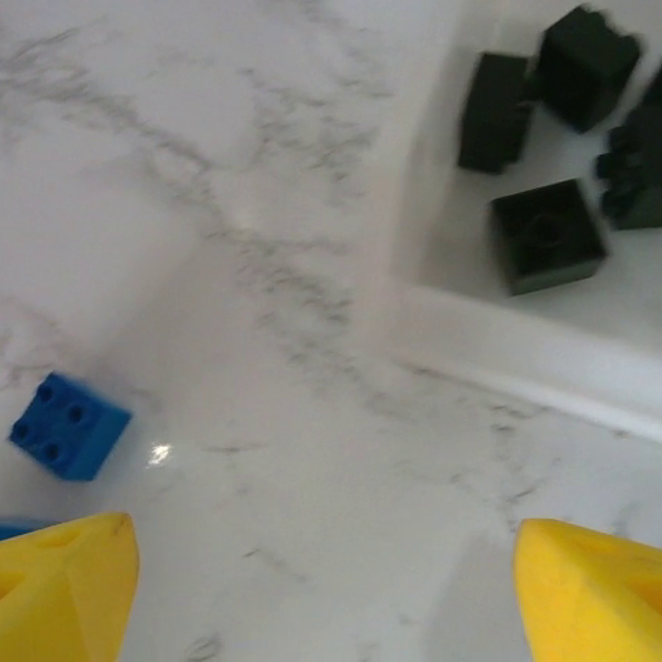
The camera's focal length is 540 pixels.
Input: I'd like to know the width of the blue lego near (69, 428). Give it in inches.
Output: Roughly 1.4 inches
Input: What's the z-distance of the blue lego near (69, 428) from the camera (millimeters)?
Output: Roughly 204 millimeters
